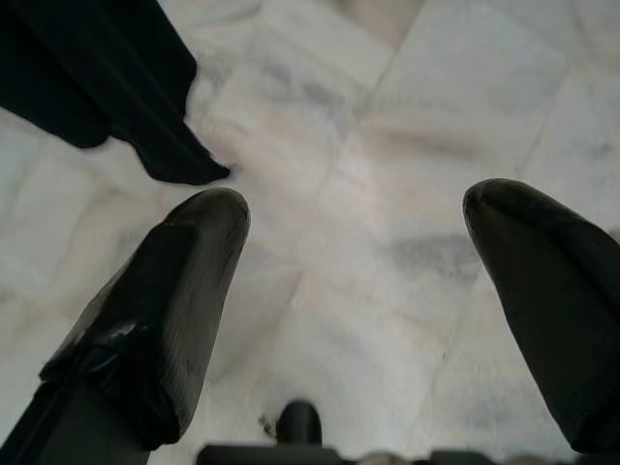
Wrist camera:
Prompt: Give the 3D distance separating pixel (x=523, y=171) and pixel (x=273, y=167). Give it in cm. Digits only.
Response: 47.2

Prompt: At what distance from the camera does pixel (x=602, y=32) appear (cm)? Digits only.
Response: 82.8

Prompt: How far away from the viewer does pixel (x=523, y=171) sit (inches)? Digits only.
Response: 28.8

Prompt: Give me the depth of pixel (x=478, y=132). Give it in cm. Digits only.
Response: 75.6

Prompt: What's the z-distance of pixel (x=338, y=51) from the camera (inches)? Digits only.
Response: 31.3

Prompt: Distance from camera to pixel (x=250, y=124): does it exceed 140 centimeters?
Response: no

